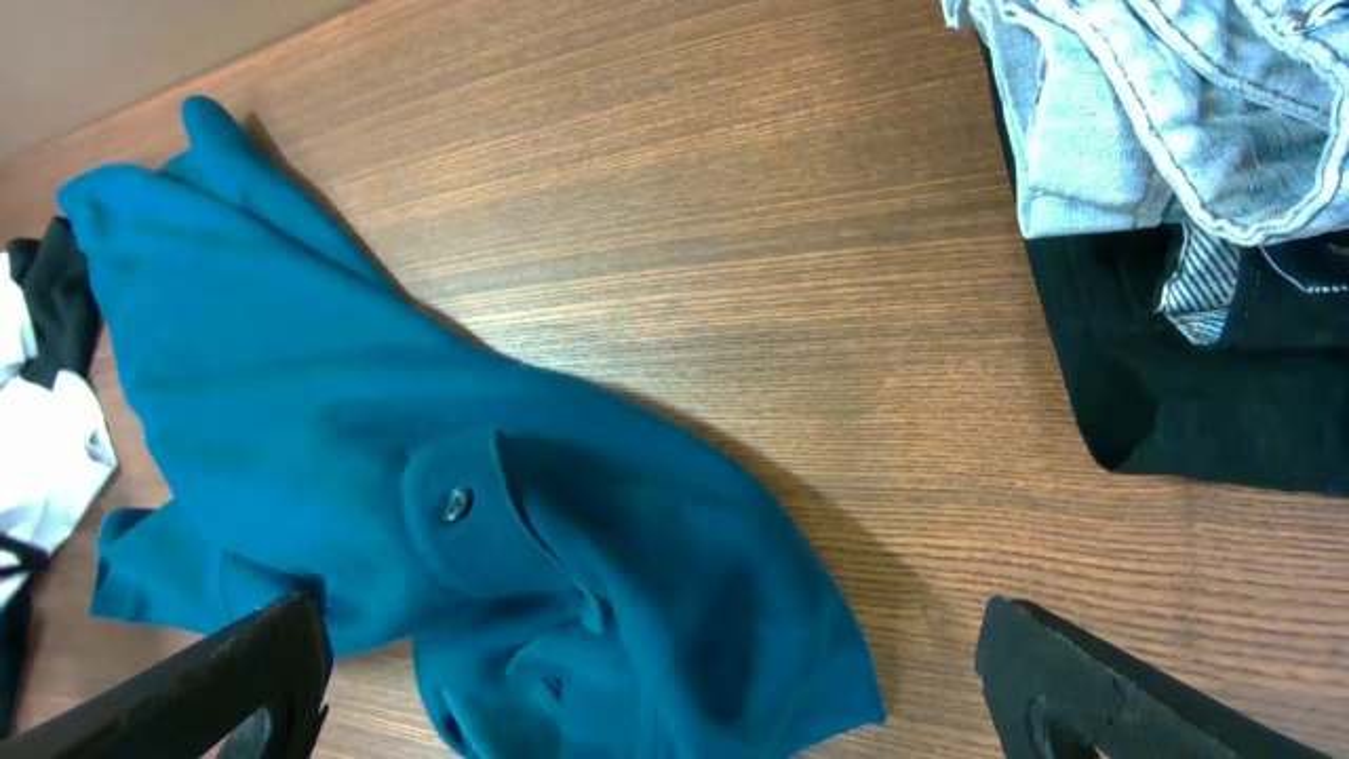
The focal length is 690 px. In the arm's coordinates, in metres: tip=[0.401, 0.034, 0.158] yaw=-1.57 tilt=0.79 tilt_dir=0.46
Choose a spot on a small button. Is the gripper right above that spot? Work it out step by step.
Small button: at (456, 507)
Going straight down, the gripper lands at: (847, 594)
Gap right in the picture ~ -0.103 m
Gap up in the picture ~ 0.025 m
Picture right, in the arm's axes = (cos(yaw), sin(yaw)) = (cos(-1.57), sin(-1.57)) = (0.001, -1.000)
Picture up, in the arm's axes = (-sin(yaw), cos(yaw)) = (1.000, 0.001)
Move = gap right * picture right + gap up * picture up = -0.103 * (0.001, -1.000) + 0.025 * (1.000, 0.001) = (0.025, 0.103) m
New position = tip + move = (0.401, 0.034) + (0.025, 0.103) = (0.426, 0.137) m
Length of the move = sqrt(0.025**2 + 0.103**2) = 0.106 m
Lined up (within 0.02 m)? 0.106 >= 0.02, so no
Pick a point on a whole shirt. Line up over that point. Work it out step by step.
Whole shirt: at (509, 523)
Going straight down, the gripper lands at: (847, 594)
Gap right in the picture ~ -0.084 m
Gap up in the picture ~ 0.020 m
Picture right, in the arm's axes = (cos(yaw), sin(yaw)) = (cos(-1.57), sin(-1.57)) = (0.001, -1.000)
Picture up, in the arm's axes = (-sin(yaw), cos(yaw)) = (1.000, 0.001)
Move = gap right * picture right + gap up * picture up = -0.084 * (0.001, -1.000) + 0.020 * (1.000, 0.001) = (0.020, 0.084) m
New position = tip + move = (0.401, 0.034) + (0.020, 0.084) = (0.421, 0.118) m
Length of the move = sqrt(0.020**2 + 0.084**2) = 0.086 m
Lined up before moving (within 0.02 m)? 0.086 >= 0.02, so no
